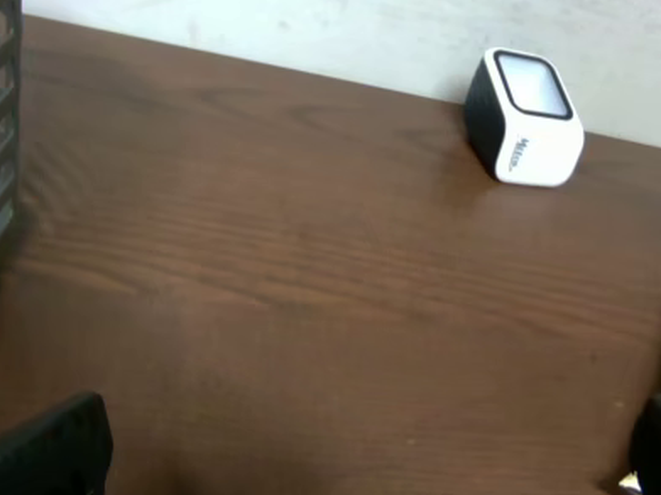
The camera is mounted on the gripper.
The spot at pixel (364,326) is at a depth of 32.9 cm.
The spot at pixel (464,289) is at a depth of 37.5 cm.
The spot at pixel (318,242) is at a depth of 37.7 cm.
